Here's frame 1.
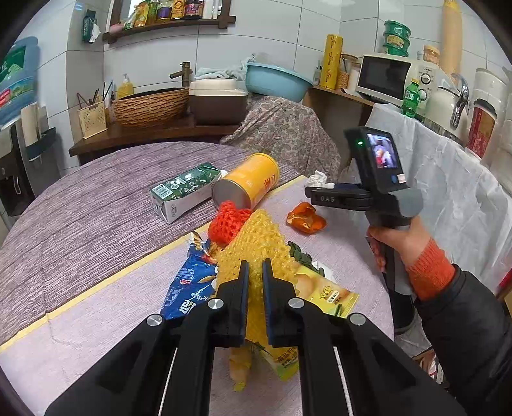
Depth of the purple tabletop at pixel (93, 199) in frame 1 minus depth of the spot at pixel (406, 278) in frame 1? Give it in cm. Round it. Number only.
12
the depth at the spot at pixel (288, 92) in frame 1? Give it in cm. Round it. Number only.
77
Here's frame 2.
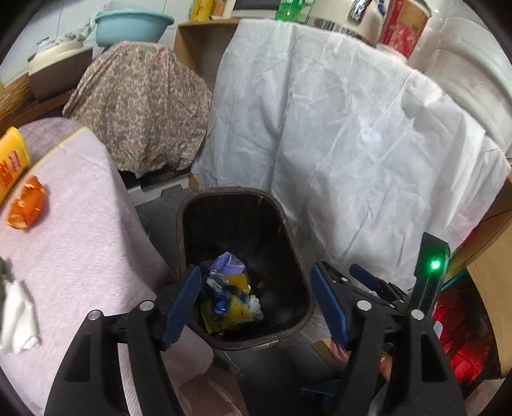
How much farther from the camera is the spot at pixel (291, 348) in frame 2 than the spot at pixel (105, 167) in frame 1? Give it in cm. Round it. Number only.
28
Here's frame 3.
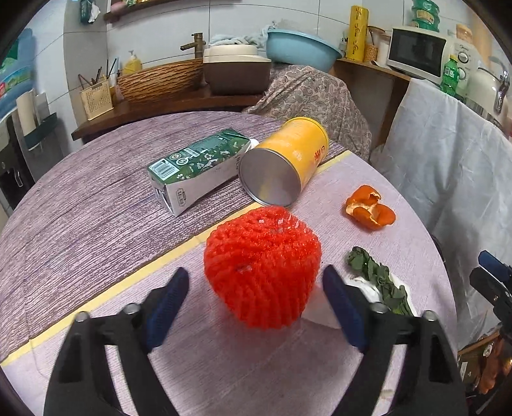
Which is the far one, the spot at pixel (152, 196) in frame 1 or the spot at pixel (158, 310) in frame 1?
spot at pixel (152, 196) in frame 1
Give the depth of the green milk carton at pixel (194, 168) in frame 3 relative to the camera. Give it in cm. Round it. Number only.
18
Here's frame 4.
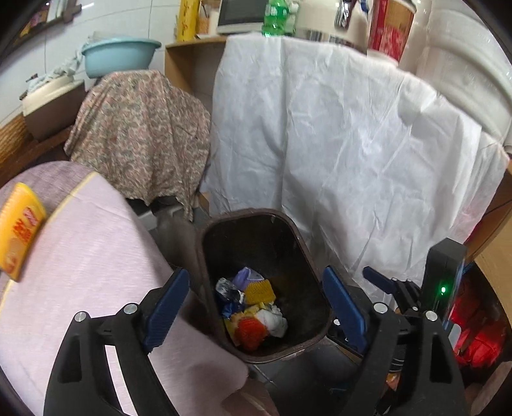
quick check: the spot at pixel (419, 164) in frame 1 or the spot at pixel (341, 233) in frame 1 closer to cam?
spot at pixel (341, 233) in frame 1
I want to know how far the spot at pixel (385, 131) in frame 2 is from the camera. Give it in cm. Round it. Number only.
25
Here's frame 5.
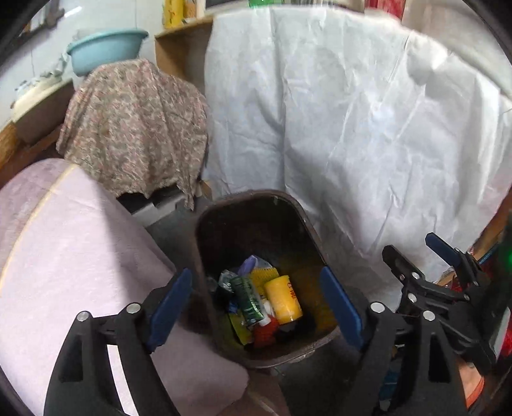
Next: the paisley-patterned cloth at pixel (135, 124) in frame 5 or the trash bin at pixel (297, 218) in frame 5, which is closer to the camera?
trash bin
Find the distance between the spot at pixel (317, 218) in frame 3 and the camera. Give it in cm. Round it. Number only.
20
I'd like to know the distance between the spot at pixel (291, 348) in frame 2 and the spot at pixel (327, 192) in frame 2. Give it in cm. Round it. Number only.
72
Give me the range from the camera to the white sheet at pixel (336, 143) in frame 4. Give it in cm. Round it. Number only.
31
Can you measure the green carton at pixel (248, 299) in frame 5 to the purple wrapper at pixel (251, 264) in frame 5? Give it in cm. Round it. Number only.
13
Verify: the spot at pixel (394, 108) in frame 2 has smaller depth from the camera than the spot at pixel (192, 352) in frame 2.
no
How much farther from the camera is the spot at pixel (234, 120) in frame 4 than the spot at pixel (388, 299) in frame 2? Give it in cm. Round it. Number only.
31
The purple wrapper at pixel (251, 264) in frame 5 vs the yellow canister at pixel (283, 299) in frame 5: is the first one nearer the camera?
no
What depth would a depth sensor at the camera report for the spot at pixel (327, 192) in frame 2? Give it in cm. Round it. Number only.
32
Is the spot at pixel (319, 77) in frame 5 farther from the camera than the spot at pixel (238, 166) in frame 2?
no
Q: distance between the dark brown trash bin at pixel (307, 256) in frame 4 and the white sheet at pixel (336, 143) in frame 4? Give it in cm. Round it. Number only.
22
